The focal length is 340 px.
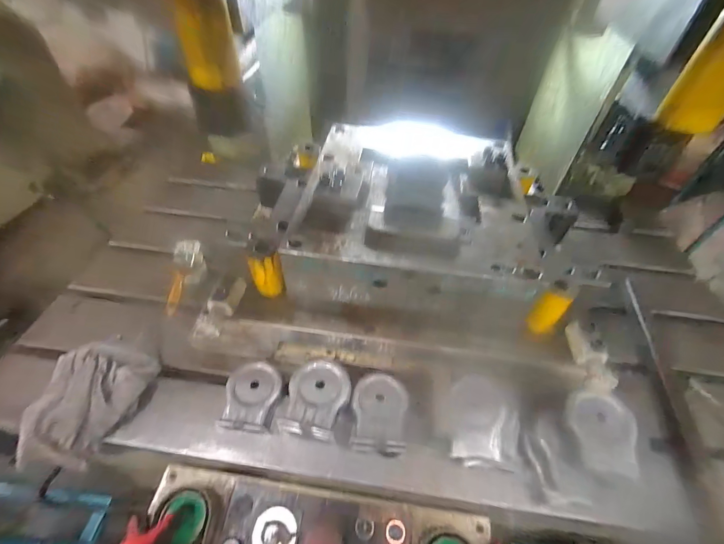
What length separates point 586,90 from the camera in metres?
0.934

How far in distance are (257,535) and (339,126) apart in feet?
2.503

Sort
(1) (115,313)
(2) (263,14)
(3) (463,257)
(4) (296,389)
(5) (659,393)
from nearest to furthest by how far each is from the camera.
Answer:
1. (3) (463,257)
2. (4) (296,389)
3. (5) (659,393)
4. (1) (115,313)
5. (2) (263,14)

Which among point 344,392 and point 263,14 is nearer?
point 344,392

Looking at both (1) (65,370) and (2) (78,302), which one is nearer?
(1) (65,370)

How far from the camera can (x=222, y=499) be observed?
1.853 ft

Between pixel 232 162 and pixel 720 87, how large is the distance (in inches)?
43.17

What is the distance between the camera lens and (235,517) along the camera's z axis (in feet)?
1.794

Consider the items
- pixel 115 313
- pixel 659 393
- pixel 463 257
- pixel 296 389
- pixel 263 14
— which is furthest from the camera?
pixel 263 14

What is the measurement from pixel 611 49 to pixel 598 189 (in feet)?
1.171

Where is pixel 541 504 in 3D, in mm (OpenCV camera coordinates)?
(273, 353, 520)

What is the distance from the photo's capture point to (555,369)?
1.779 feet

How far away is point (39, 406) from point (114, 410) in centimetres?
11.4

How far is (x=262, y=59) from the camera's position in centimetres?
103.3

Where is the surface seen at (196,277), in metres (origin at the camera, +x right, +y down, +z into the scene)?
(-0.357, 0.013, 0.735)

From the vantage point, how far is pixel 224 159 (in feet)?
3.549

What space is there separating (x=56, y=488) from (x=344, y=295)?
87.5cm

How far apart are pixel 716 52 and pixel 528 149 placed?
3.498 feet

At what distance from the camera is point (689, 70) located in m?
0.308

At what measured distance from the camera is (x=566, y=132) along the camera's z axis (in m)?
1.018

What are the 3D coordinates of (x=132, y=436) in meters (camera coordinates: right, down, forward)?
(-0.371, 0.265, 0.551)

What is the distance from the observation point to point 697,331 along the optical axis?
684mm

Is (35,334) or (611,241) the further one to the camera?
(611,241)
